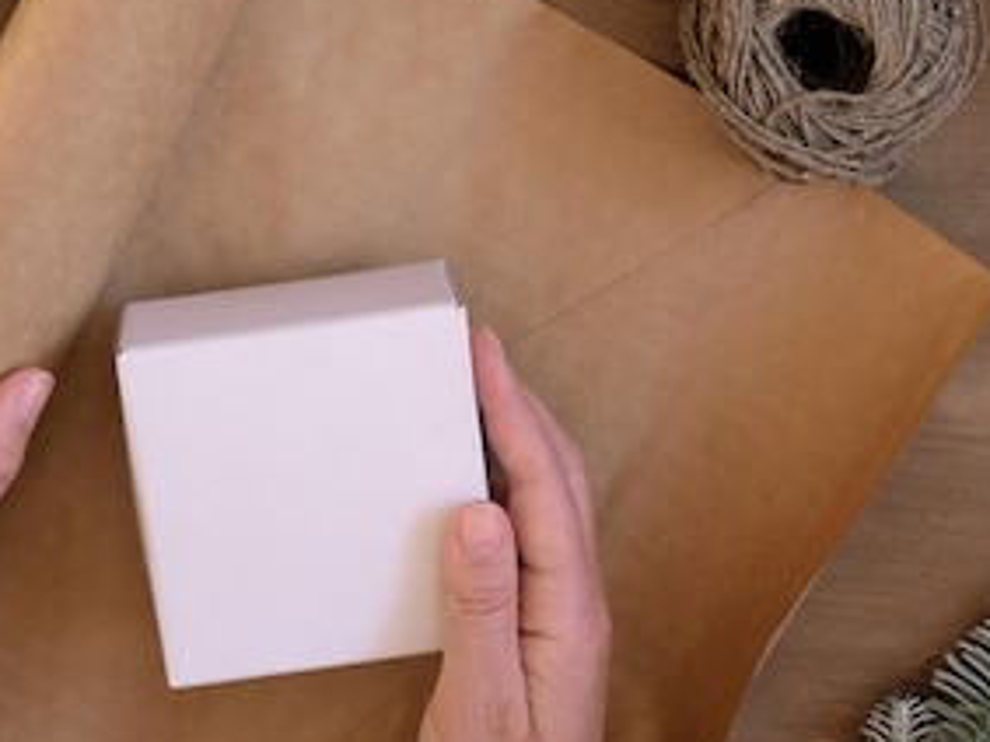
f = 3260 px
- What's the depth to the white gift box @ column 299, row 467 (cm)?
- 90.7 centimetres
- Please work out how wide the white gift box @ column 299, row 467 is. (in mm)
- 100 millimetres
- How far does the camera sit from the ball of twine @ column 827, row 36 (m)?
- 0.956 metres
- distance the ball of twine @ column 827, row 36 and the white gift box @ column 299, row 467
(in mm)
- 204 millimetres
